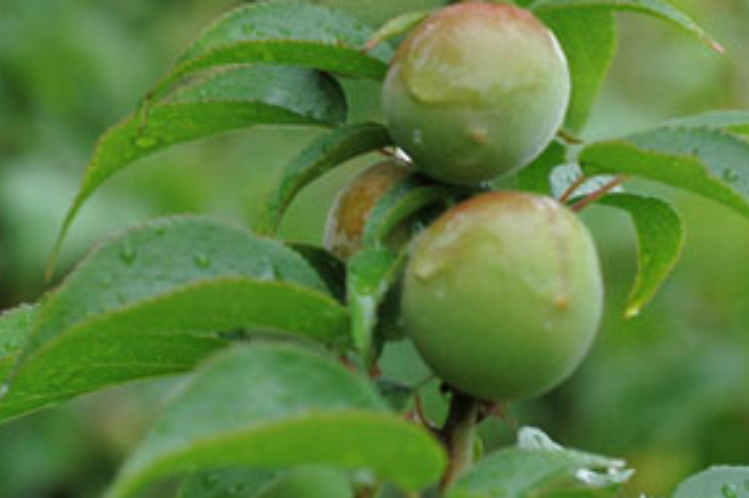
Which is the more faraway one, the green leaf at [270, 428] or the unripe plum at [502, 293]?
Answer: the unripe plum
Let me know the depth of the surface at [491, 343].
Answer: around 44.5 centimetres
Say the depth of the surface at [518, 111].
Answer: around 47.1 centimetres
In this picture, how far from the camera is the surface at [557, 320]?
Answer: around 44.8 centimetres
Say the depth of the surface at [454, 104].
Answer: around 46.5 centimetres
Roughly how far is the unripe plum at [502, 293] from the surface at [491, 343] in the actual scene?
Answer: around 1.0 centimetres
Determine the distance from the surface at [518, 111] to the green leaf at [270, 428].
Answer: around 11.0 centimetres
